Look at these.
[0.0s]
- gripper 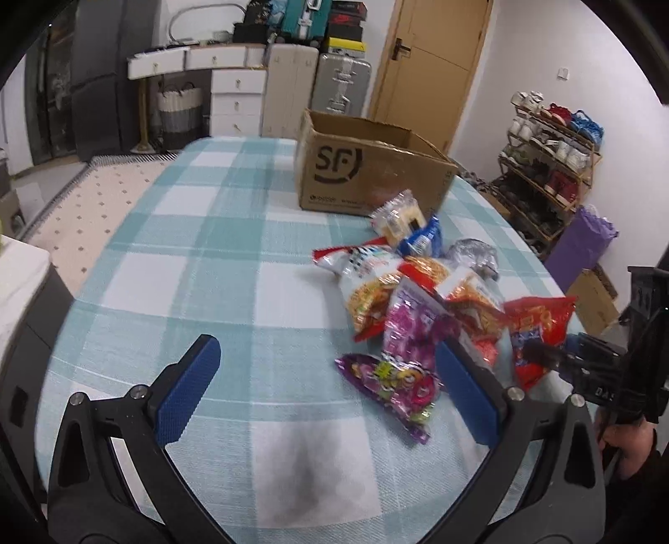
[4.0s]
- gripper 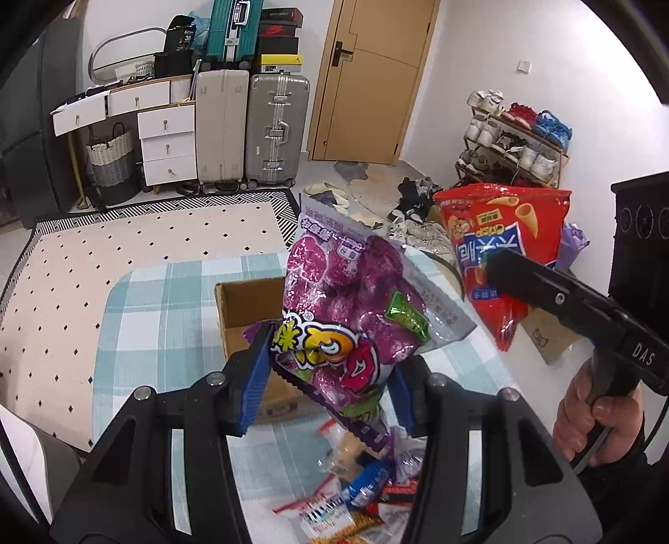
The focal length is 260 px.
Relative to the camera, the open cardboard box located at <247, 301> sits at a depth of 0.34 metres.
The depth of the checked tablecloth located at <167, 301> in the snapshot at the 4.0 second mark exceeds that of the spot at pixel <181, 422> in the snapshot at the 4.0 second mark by 0.33 metres.
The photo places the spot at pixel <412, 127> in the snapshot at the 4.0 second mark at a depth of 2.26 metres.
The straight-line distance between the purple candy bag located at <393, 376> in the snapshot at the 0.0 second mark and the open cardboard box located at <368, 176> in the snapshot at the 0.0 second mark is 0.24 metres.
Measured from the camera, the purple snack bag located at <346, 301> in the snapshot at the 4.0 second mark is 0.11 metres away.
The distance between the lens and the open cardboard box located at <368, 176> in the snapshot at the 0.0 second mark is 0.31 metres.
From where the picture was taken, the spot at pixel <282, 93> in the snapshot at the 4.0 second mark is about 1.23 metres away.
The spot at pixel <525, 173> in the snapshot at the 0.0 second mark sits 1.28 metres from the camera.
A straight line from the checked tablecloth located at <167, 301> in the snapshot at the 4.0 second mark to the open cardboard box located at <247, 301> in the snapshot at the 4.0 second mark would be 0.18 metres long.
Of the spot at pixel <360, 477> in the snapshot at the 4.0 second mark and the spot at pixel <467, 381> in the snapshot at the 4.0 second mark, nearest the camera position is the spot at pixel <360, 477> in the snapshot at the 4.0 second mark.
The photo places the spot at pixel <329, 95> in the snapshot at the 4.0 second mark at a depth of 1.80 metres.
